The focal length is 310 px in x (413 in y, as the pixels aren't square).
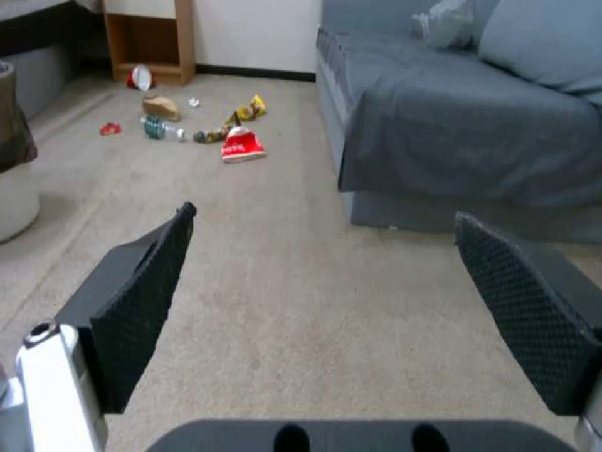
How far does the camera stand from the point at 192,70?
72.88 inches

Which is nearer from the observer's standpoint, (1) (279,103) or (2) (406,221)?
(2) (406,221)

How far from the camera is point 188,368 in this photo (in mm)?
463

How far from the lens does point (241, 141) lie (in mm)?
1054

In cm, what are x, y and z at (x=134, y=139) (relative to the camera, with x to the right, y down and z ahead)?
(-61.6, -23.7, 111.3)

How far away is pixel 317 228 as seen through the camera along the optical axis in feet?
2.523

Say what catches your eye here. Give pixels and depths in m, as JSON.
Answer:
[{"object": "trash can", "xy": [14, 169], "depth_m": 0.642}]

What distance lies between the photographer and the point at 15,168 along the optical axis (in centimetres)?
64.4

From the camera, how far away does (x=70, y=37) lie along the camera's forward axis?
138.7 centimetres

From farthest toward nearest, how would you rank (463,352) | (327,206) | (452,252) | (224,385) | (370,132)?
(327,206) > (452,252) > (370,132) > (463,352) > (224,385)

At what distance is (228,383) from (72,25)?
1.587m

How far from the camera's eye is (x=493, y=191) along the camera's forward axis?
69.7 centimetres

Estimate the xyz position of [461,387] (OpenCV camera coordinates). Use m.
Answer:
(0.240, 0.184, 0.458)

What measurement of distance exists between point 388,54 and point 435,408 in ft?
2.534

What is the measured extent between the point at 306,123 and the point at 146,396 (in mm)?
1093

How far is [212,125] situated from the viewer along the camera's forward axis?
1272mm

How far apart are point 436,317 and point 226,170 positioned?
692mm

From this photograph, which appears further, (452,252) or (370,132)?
(452,252)
